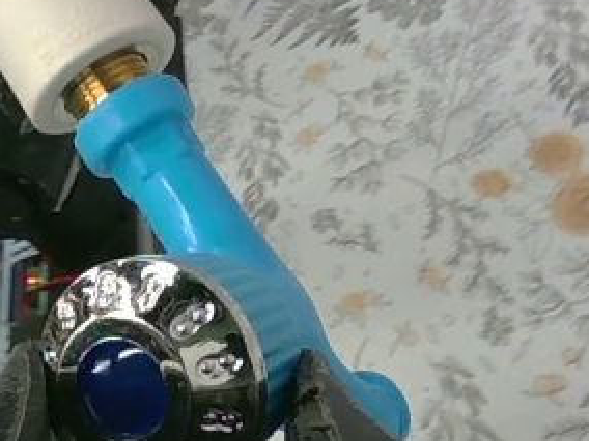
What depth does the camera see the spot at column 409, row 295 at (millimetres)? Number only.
468
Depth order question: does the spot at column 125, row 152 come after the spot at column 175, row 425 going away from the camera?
yep
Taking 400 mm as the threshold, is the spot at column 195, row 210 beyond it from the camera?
nope
